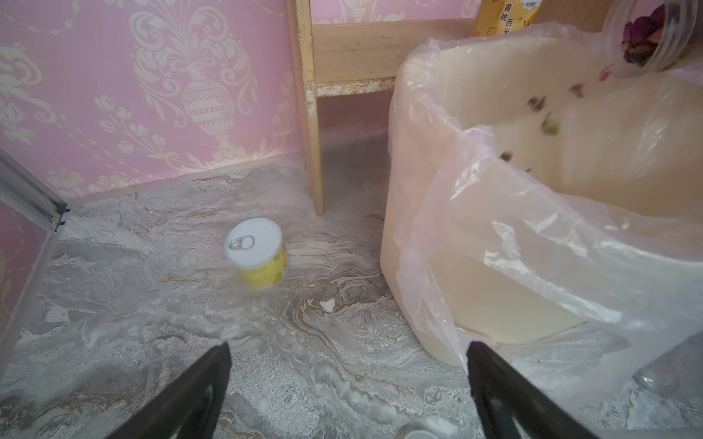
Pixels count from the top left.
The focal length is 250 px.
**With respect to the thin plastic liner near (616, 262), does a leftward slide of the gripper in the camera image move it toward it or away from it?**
away from it

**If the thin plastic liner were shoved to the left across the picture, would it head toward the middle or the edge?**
the middle

